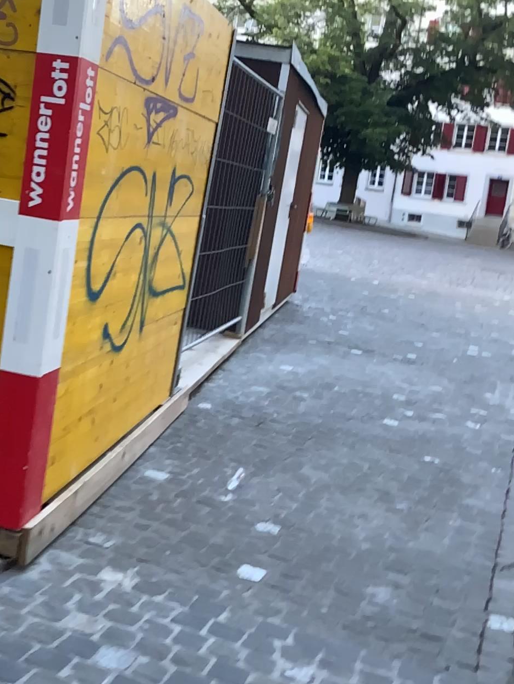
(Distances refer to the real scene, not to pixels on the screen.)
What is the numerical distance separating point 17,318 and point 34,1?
3.22ft

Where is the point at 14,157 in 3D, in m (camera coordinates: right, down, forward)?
(-0.76, -0.57, 2.68)

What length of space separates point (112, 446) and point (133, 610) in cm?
116

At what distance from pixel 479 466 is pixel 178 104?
2.58m

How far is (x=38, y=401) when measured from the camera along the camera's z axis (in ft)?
9.39

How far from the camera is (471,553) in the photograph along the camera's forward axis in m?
3.75

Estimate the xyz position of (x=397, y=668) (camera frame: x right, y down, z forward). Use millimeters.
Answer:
(416, 967, 2700)

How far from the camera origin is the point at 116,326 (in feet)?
11.8

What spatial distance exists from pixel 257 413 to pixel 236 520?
4.73ft

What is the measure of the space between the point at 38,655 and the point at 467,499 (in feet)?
8.44

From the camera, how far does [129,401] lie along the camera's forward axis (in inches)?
157

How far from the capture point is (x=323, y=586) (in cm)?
325

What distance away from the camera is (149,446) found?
428 cm

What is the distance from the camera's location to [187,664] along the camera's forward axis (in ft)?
8.30

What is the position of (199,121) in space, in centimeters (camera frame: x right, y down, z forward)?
(-28, -108, 422)

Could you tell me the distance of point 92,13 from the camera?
2594mm

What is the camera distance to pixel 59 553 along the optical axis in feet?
9.96
